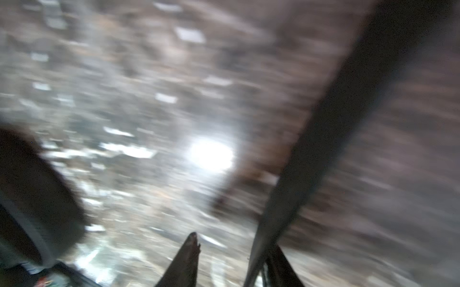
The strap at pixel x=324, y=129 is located 7.5 cm from the end effector's fingertips.
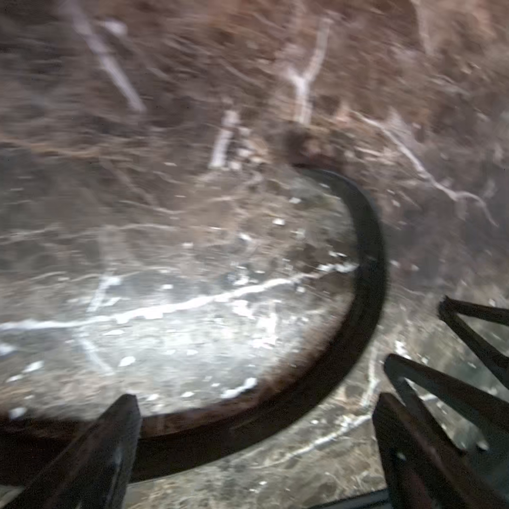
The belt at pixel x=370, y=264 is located 20.1 cm from the end effector's fingertips.
